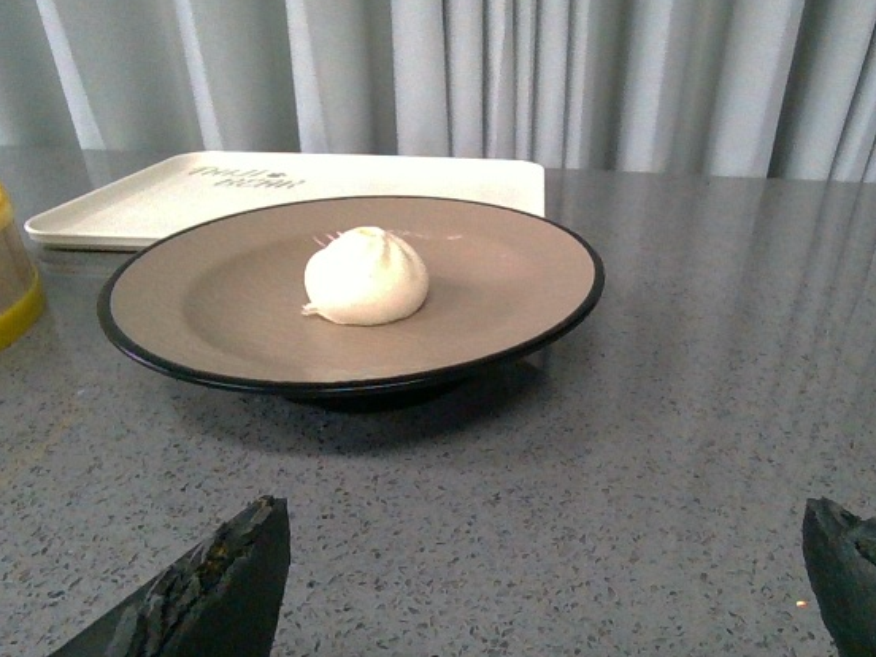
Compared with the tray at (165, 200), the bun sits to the right in the photo.
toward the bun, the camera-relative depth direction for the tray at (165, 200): closer
